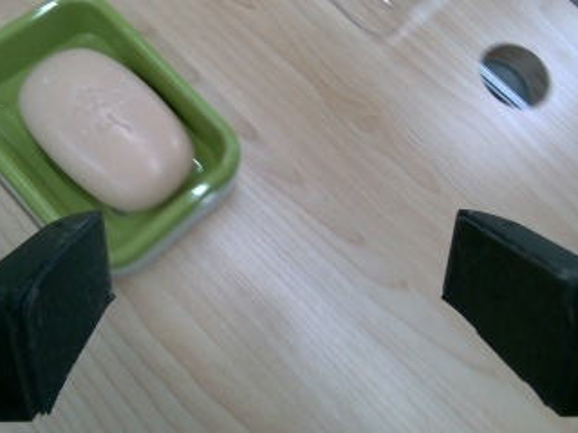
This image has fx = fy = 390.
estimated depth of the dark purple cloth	No dark purple cloth in view.
